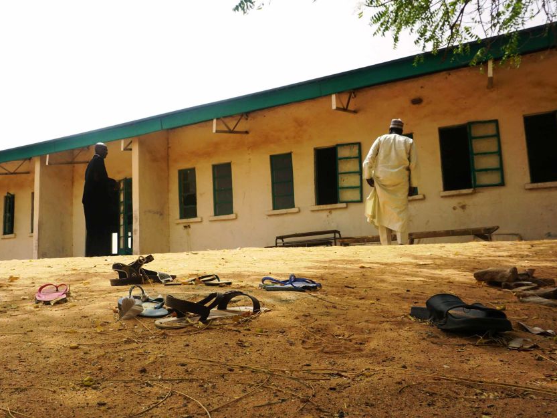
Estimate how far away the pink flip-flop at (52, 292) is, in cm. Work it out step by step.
Endpoints: (35, 293), (69, 293)
Physical span ≈ 28.1 cm
Span in pixels = 69 - 35 = 34 px
Focal length ≈ 500 px
Depth = focal length × physical span / span in pixels = 500 × 28.1 / 34 = 413.2 cm
